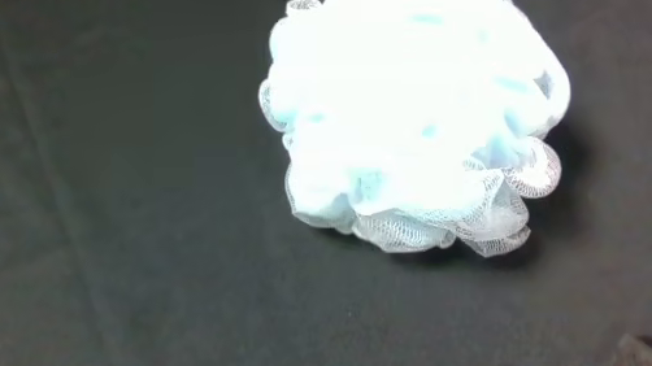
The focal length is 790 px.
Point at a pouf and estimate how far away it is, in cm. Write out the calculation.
Position in the image: (416, 100)
Endpoints: (262, 82), (564, 114)
Apparent size = √((564 - 262)² + (114 - 82)²) = 304 px
True size ≈ 13.6 cm
Distance = focal length × true size / apparent size = 790 × 13.6 / 304 = 35.3 cm
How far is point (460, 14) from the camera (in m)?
0.334
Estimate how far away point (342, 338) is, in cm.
39.0
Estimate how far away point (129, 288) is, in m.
0.404
